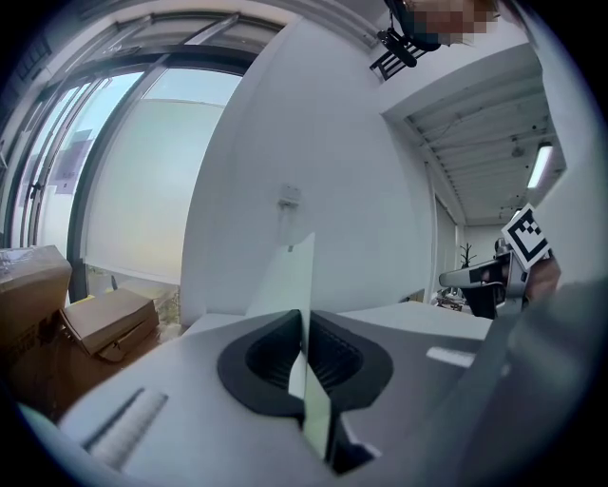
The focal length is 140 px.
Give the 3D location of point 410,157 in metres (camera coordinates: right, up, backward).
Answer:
(1.348, 1.026, -1.376)

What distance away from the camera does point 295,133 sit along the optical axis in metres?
0.629

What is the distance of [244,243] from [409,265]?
1.394 meters

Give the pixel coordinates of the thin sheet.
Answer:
[291, 281]

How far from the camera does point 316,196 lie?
665mm

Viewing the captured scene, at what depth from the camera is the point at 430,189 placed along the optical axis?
1708 millimetres

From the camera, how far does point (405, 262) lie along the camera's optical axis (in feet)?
3.565

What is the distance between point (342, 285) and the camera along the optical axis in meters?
0.710

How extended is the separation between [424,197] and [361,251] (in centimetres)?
152.9

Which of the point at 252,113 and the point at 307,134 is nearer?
the point at 252,113

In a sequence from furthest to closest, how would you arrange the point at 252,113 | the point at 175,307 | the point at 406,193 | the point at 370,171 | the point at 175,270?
1. the point at 406,193
2. the point at 370,171
3. the point at 175,270
4. the point at 252,113
5. the point at 175,307

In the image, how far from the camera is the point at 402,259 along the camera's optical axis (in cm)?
105.7

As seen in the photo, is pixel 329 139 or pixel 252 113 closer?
pixel 252 113

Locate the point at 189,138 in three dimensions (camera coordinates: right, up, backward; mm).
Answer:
(-743, 673, -678)

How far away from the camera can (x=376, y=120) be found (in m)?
1.048

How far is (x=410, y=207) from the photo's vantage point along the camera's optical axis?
47.66 inches

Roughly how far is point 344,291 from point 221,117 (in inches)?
40.15

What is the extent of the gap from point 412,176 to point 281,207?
1.647 metres
